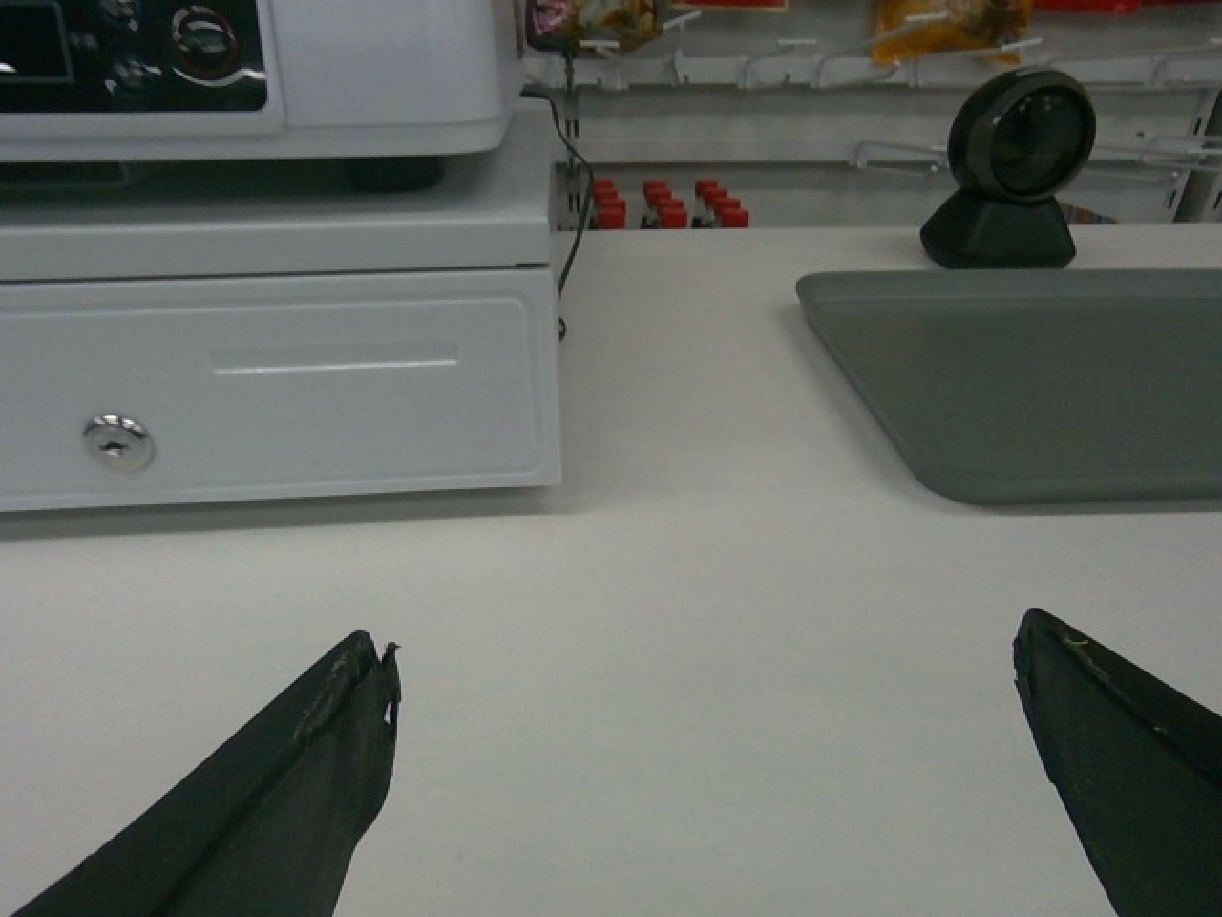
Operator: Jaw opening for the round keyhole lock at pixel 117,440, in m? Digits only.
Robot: 0.021
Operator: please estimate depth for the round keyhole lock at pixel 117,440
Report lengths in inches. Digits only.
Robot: 9.8
